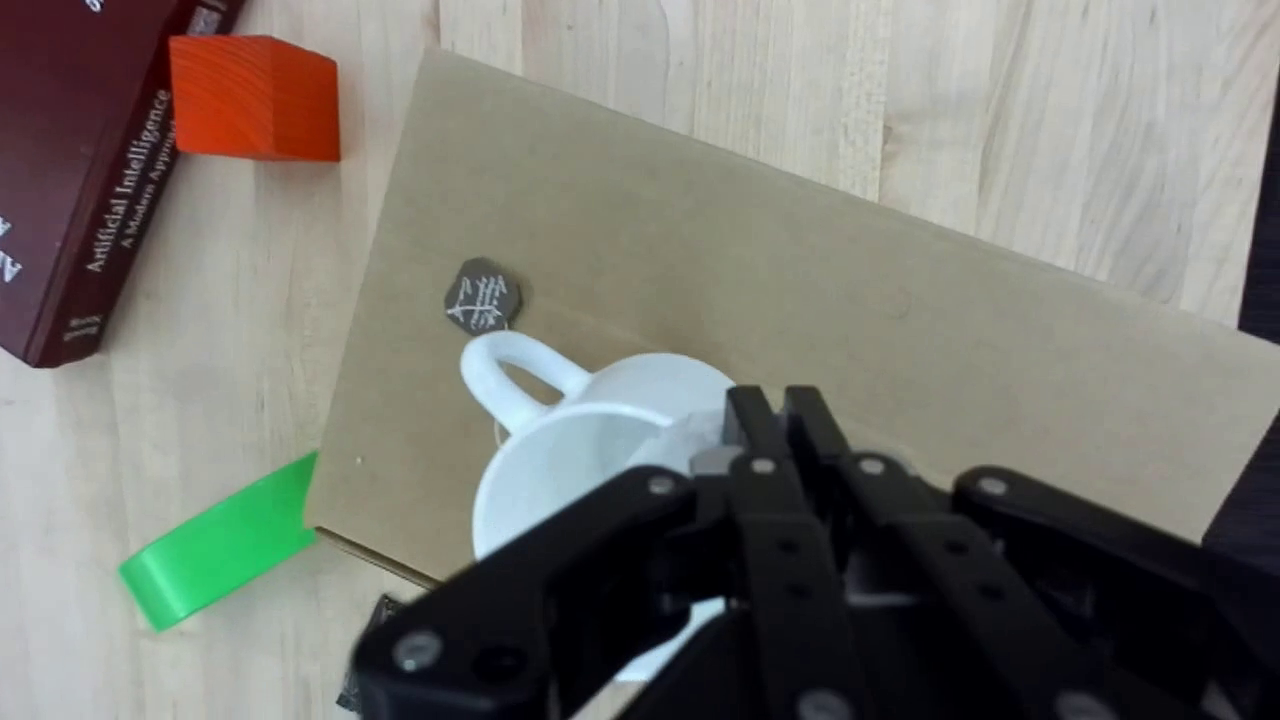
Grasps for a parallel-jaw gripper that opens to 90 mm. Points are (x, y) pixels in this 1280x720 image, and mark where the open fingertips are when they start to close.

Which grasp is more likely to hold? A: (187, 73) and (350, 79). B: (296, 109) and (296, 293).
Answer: A

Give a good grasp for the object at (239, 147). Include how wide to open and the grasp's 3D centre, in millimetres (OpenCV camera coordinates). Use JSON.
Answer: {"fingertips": [[281, 31], [290, 180]], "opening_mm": 70, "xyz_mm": [-175, -124, 358]}

